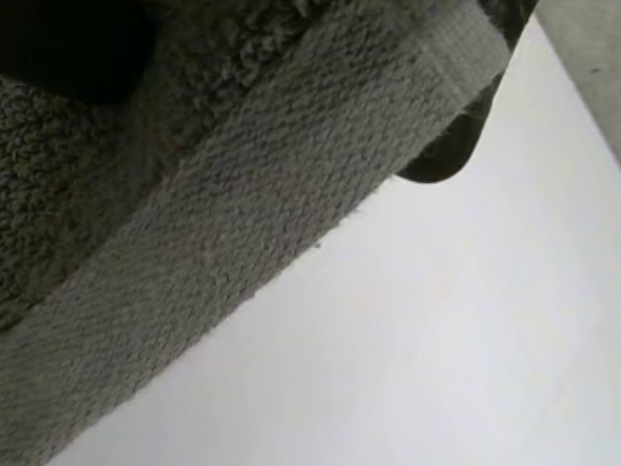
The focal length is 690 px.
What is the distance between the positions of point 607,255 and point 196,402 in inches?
14.61

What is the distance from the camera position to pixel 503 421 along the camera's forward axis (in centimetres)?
32.0

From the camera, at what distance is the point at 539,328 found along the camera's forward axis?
0.377 metres

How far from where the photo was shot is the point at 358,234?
28.7 cm

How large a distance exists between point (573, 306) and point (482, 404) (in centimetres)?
13.4

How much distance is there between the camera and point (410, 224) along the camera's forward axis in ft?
1.048

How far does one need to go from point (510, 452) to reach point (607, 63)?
37.2 centimetres

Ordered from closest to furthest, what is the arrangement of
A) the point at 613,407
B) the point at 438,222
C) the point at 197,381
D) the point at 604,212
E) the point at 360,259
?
the point at 197,381 < the point at 360,259 < the point at 438,222 < the point at 613,407 < the point at 604,212

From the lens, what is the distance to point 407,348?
0.935ft

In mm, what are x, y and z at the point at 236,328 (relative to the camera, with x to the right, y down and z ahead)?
(-24, 30, 221)

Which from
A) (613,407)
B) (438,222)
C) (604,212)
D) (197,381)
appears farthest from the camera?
(604,212)

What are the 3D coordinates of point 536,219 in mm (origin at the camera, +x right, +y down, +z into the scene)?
(130, -9, 424)

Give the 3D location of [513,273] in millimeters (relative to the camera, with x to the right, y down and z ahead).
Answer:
(104, 20, 378)

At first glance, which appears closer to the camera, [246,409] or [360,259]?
[246,409]

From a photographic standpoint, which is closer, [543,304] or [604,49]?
[543,304]

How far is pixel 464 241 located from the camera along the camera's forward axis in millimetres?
351

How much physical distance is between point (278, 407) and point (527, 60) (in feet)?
1.280

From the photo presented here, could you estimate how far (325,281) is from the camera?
261 mm

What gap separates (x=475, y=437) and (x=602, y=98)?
0.378 metres

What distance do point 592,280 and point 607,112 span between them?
191 millimetres

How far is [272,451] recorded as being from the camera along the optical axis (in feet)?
0.710

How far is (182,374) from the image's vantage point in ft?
0.656

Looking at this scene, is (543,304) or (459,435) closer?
(459,435)
